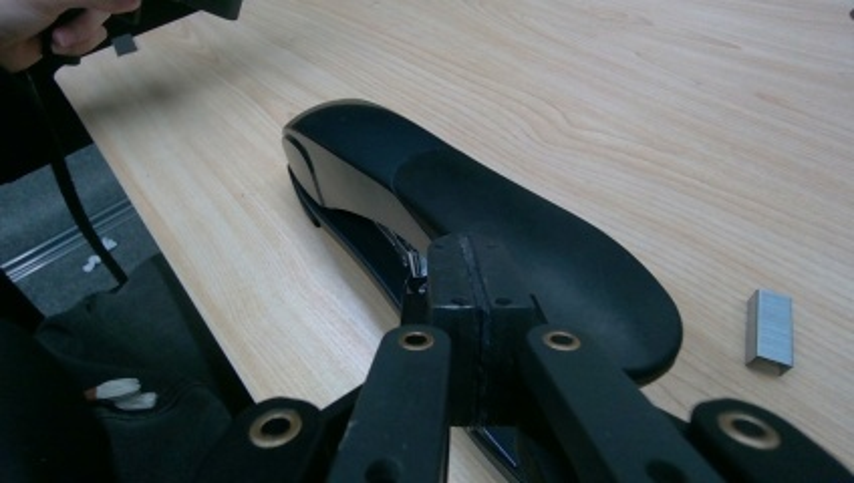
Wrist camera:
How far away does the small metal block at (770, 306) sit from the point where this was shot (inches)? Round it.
7 in.
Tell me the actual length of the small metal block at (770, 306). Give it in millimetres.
35 mm.
